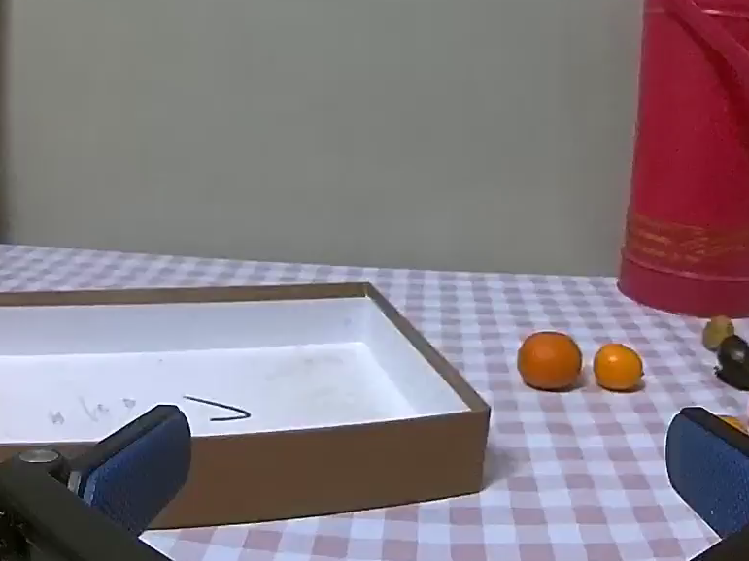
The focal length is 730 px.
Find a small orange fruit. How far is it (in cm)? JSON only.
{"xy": [547, 357], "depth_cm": 45.5}
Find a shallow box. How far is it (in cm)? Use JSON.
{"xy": [315, 401], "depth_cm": 42.5}
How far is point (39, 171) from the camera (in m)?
0.746
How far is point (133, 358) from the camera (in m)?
0.454
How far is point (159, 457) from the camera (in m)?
0.119
